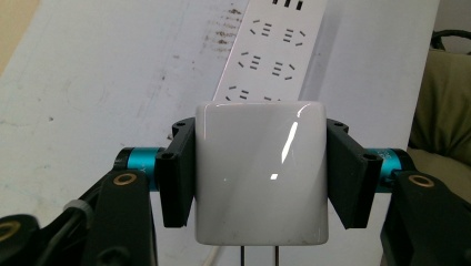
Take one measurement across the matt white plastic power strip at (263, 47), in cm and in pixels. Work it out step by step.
Actual span ≈ 8.3 cm
Endpoints: (236, 39), (308, 61)
Span in pixels = √((308 - 236)² + (61 - 39)²) = 75 px
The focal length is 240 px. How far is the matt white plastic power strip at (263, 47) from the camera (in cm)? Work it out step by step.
Distance from the camera = focal length · actual span / span in pixels = 240 · 8.3 / 75 = 26.6 cm
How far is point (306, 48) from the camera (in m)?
0.26
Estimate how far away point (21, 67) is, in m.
0.31
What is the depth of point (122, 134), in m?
0.29
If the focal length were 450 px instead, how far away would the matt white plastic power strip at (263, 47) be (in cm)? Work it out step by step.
Distance from the camera = focal length · actual span / span in pixels = 450 · 8.3 / 75 = 49.8 cm
